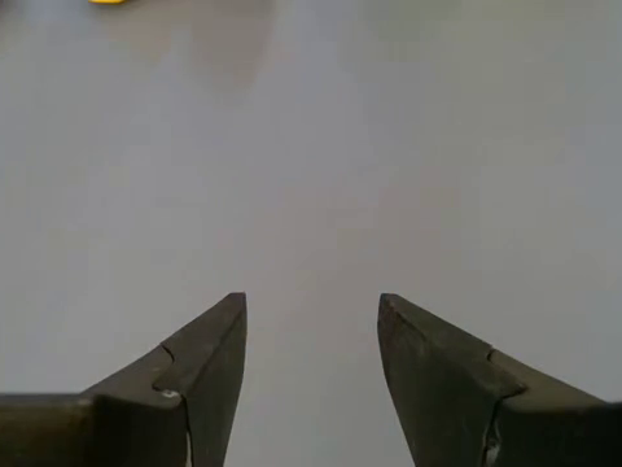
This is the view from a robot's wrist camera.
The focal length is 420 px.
[request] Check whether the surface at 210,209 lies at a greater depth than the surface at 506,366. Yes or no?
[reply] Yes
[request] I want to know how far the surface at 241,217 is from the camera. Answer in centimeters.
[reply] 27.1 cm
[request] Camera-to-surface at 585,251 range in centimeters?
[reply] 25.6 cm
